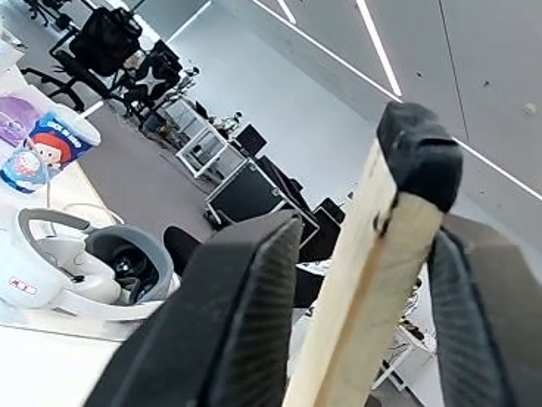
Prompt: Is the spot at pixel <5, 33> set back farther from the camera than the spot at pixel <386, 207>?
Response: Yes

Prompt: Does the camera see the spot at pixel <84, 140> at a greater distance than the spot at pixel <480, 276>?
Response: Yes

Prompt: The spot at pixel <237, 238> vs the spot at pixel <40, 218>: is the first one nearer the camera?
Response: Yes

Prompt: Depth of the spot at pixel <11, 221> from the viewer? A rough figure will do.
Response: 614 millimetres

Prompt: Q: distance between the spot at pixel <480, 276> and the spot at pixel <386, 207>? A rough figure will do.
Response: 21 millimetres

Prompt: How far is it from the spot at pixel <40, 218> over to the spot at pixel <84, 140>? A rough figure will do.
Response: 202 millimetres

